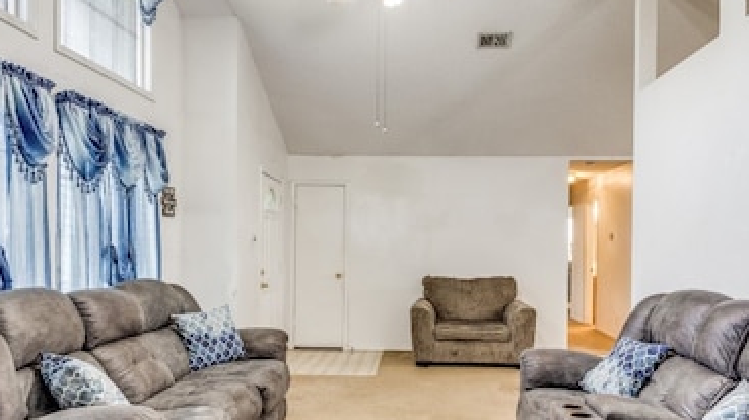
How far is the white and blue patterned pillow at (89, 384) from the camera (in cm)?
250.4
